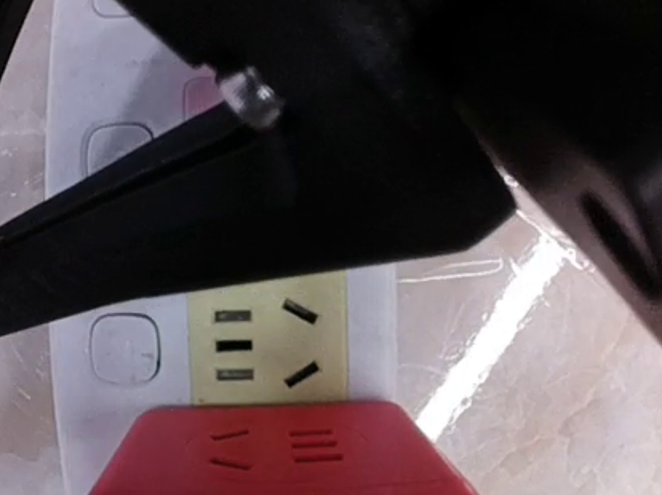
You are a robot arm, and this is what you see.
The z-distance from the camera to the spot at pixel (333, 355) is 11.6 centimetres.
The segment joining the spot at pixel (459, 463) and the spot at pixel (374, 138) has a length of 14.0 centimetres.
The distance between the lens and the spot at pixel (429, 83) is 3.9 centimetres.
